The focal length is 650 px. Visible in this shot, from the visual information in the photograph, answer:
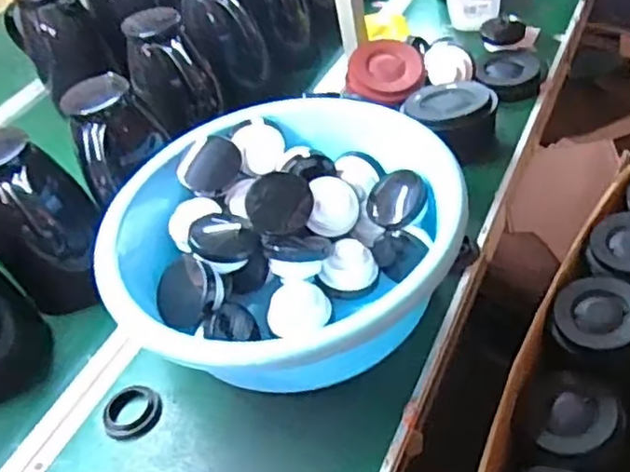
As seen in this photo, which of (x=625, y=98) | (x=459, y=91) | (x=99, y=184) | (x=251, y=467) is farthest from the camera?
(x=625, y=98)

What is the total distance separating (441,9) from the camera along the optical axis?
1199 millimetres

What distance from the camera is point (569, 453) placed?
2.226ft

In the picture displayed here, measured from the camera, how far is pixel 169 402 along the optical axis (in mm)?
728

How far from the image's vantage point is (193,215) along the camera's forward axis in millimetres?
782

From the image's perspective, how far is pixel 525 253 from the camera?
3.406 feet

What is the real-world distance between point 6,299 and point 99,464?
0.22 metres

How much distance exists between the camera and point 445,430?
1035mm

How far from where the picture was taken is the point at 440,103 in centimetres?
90.0

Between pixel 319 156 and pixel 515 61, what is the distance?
0.42 meters

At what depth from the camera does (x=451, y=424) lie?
1.03 metres

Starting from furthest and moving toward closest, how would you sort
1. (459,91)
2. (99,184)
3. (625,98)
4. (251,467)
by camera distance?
(625,98), (459,91), (99,184), (251,467)

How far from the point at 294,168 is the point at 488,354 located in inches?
19.21

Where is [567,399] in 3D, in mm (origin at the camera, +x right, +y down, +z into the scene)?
(294, 190, 729)

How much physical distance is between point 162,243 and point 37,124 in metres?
0.47

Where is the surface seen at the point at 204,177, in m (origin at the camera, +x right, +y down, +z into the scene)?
(-0.133, -0.075, 0.849)

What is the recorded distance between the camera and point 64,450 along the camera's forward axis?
0.72 metres

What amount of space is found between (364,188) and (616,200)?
0.37m

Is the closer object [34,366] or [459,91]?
[34,366]

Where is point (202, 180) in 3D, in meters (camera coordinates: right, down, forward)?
(-0.135, -0.072, 0.849)

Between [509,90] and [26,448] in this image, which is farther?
[509,90]

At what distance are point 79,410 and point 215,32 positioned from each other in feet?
1.82

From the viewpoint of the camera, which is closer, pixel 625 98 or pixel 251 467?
pixel 251 467
